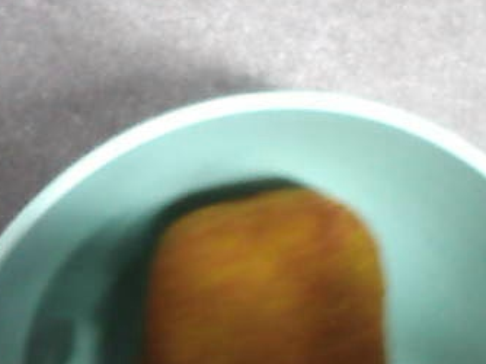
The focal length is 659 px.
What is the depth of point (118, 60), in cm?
16.8
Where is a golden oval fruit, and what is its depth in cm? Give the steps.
Position in the image: (261, 325)
Edges: (140, 360), (386, 360)
Size in pixels = 386 − 140 = 246 px
Real size ≈ 4.8 cm
Distance = focal length × real size ÷ size in pixels = 659 × 4.8 ÷ 246 = 12.9 cm
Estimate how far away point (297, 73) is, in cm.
17.4
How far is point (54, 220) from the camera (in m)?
0.114
